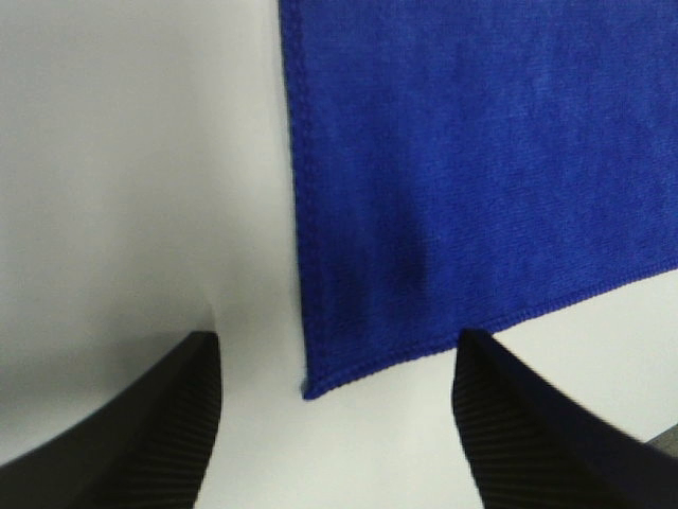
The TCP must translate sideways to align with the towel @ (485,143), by 4.3 cm right.
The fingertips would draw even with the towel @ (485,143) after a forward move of 4.7 cm.
